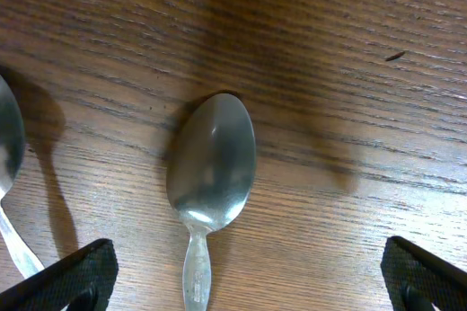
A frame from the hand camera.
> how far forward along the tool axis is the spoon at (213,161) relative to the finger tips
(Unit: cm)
0.9 cm
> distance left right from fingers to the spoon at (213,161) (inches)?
0.4 in to the left
